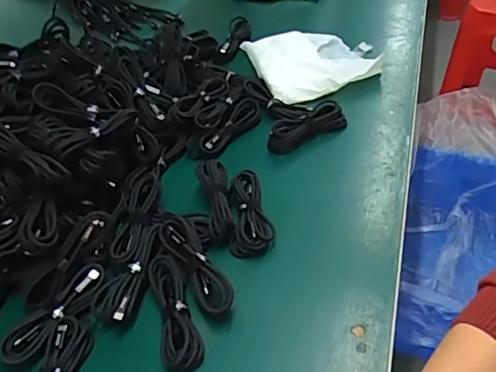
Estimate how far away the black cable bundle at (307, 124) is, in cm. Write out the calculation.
Opposite edges: (267, 144), (342, 111)
Physical size ≈ 10.3 cm
Size in the image = √((342 − 267)² + (144 − 111)²) = 82 px
Focal length ≈ 500 px
Depth = focal length × physical size ÷ size in the image = 500 × 10.3 ÷ 82 = 62.8 cm
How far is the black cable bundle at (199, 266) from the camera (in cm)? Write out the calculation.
Opposite edges: (168, 216), (226, 313)
Physical size ≈ 10.8 cm
Size in the image = √((226 − 168)² + (313 − 216)²) = 113 px
Depth = focal length × physical size ÷ size in the image = 500 × 10.8 ÷ 113 = 47.8 cm
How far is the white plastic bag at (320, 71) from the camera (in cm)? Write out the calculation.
Opposite edges: (263, 81), (383, 53)
Physical size ≈ 18.7 cm
Size in the image = √((383 − 263)² + (81 − 53)²) = 123 px
Depth = focal length × physical size ÷ size in the image = 500 × 18.7 ÷ 123 = 76.0 cm
